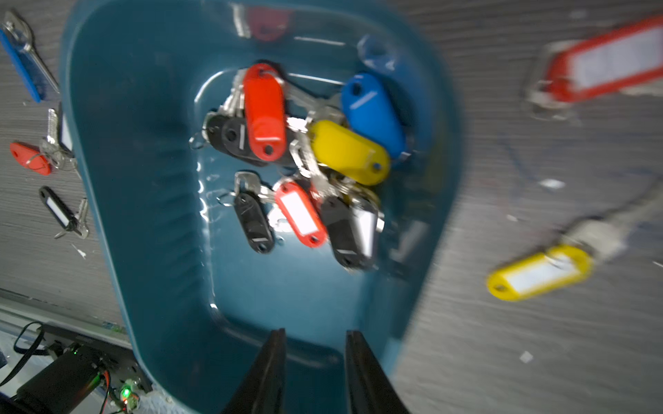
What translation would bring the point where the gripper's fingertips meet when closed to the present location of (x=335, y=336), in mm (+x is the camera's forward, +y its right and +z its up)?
(99, 11, -49)

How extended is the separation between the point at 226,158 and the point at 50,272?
1.197 feet

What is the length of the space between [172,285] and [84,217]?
0.164m

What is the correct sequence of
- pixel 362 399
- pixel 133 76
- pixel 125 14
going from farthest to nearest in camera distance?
pixel 133 76 > pixel 125 14 > pixel 362 399

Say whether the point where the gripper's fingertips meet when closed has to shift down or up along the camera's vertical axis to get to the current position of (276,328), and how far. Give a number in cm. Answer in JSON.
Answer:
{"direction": "down", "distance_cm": 4.9}

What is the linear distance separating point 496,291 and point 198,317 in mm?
225

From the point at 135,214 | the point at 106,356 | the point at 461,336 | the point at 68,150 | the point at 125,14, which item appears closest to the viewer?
the point at 125,14

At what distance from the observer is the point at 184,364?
178 millimetres

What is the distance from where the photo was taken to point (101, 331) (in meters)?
0.317

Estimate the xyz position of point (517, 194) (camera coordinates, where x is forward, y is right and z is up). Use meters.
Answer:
(0.124, 0.105, 0.007)

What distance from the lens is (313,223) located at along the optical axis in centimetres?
15.0

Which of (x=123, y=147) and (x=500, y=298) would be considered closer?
(x=123, y=147)

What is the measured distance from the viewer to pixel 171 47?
111mm

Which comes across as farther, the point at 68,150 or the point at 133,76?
the point at 68,150

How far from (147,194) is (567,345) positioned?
0.901 ft

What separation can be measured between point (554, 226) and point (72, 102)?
0.774ft

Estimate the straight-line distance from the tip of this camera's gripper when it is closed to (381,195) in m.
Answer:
0.080

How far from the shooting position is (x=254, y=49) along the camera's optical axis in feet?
0.392

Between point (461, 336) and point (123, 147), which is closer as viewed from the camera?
point (123, 147)

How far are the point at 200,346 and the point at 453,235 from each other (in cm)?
20.9

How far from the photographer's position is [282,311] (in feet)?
0.654

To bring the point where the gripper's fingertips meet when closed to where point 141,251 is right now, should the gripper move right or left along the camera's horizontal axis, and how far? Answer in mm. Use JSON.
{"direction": "left", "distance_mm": 112}

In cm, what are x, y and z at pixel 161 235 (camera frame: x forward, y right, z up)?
(15.4, -10.6, -1.7)

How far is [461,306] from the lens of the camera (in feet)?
0.517

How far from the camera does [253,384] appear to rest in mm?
65

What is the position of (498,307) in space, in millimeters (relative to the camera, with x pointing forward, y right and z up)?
(150, 115, -60)

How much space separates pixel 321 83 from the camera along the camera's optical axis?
0.414 ft
